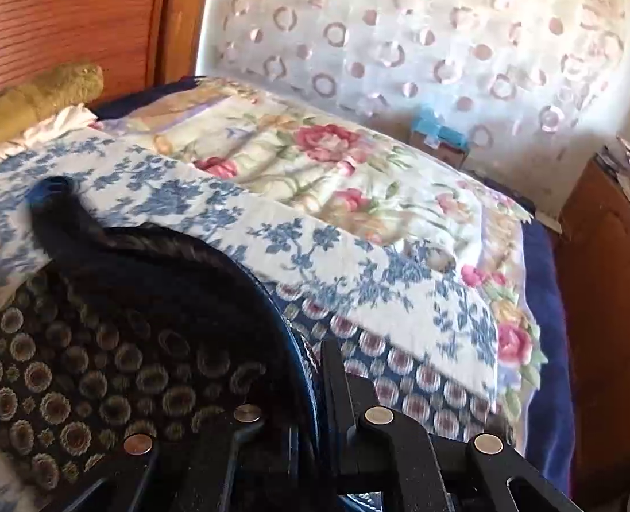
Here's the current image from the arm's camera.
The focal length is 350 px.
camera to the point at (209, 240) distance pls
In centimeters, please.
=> Maybe 26.8 cm.
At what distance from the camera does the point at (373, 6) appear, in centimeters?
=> Close to 149.9 cm.
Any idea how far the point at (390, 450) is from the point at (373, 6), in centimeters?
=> It comes to 199.3 cm.
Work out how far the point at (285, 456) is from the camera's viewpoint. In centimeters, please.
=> Approximately 6.9 cm.
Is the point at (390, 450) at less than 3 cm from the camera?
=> no
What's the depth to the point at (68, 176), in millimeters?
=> Somewhere near 284 mm.
